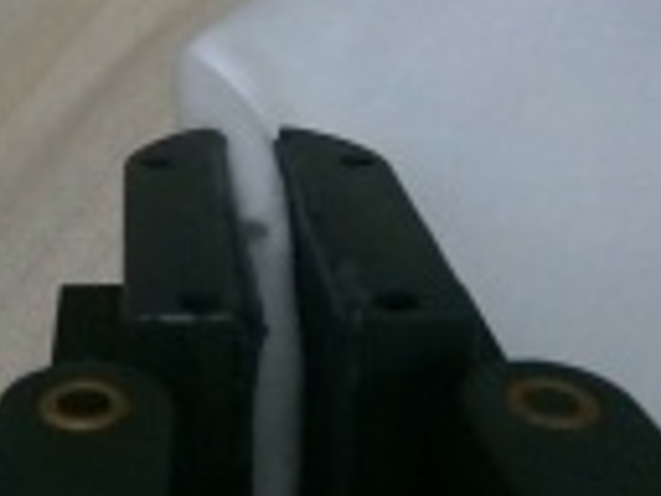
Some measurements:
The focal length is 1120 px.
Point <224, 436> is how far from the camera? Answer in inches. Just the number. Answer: 3.1
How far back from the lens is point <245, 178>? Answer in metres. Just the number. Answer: 0.111
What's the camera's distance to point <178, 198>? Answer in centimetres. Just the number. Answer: 9.2
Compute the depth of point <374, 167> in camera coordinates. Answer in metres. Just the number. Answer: 0.100
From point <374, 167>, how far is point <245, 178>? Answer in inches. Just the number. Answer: 0.6
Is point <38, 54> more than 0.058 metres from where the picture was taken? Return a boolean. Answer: True
